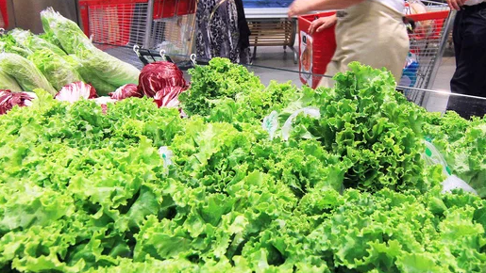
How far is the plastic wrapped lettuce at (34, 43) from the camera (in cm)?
277.3
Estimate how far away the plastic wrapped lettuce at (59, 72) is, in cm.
246.9
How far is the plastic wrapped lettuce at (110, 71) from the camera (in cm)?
260.0
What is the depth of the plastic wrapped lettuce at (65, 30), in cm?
284.6
